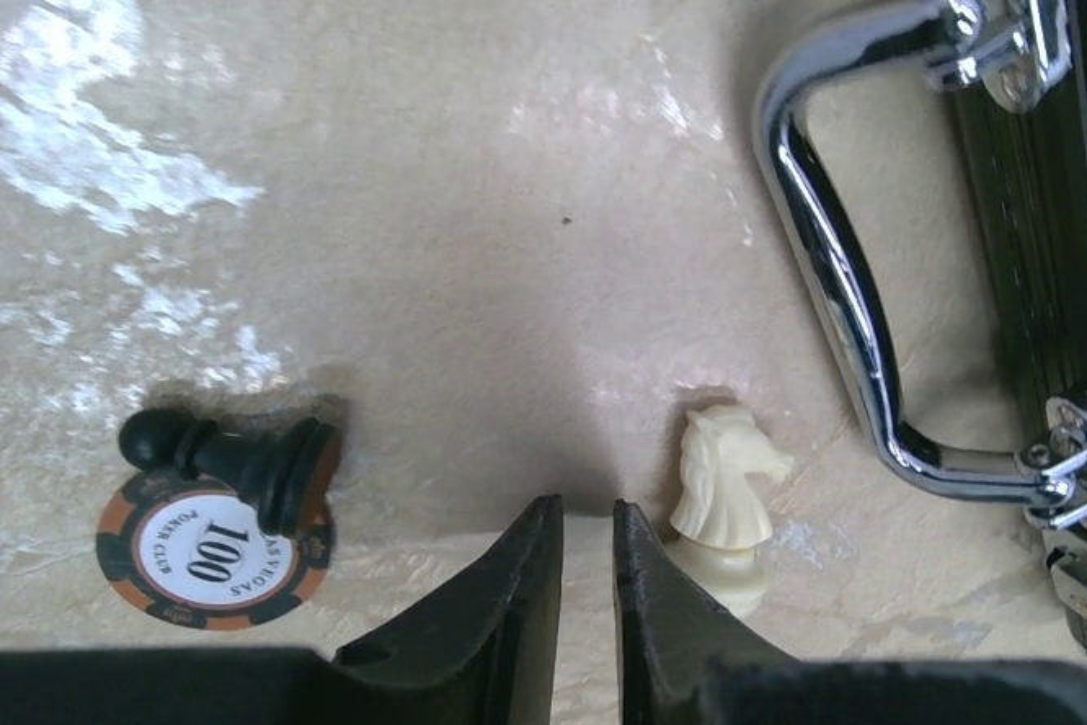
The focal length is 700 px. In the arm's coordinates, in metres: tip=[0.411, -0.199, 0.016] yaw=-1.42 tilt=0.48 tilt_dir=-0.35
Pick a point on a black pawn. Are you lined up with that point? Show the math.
Black pawn: at (275, 469)
Where the gripper would land: (583, 505)
Offset right in the image: about -0.054 m
Offset up in the image: about 0.026 m
Image right, in the arm's axes = (cos(yaw), sin(yaw)) = (cos(-1.42), sin(-1.42)) = (0.150, -0.989)
Image up, in the arm's axes = (-sin(yaw), cos(yaw)) = (0.989, 0.150)
Move = offset right * image right + offset up * image up = -0.054 * (0.150, -0.989) + 0.026 * (0.989, 0.150) = (0.018, 0.057) m
New position = tip + move = (0.411, -0.199) + (0.018, 0.057) = (0.429, -0.142) m
Length of the move = sqrt(0.018^2 + 0.057^2) = 0.060 m
Lined up (within 0.02 m)? 0.060 >= 0.02, so no
